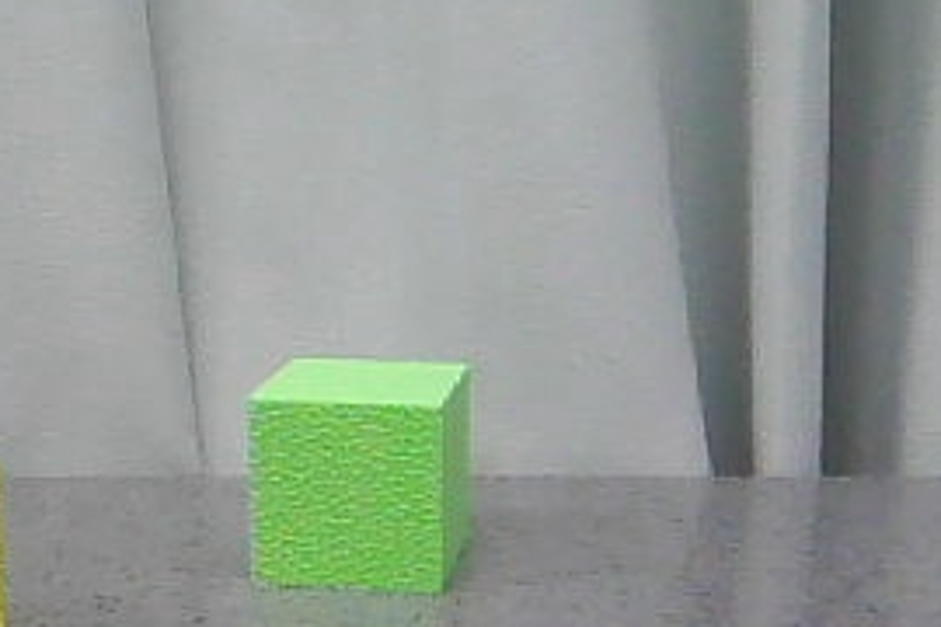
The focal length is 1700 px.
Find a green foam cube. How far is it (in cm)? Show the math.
Location: (360, 444)
Endpoints: (360, 360), (360, 586)
Size in the image = 586 − 360 = 226 px
Physical size ≈ 7.5 cm
Distance = focal length × physical size ÷ size in the image = 1700 × 7.5 ÷ 226 = 56.4 cm
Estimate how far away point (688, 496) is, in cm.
62.8
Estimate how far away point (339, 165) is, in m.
0.643
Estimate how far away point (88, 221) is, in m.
0.631
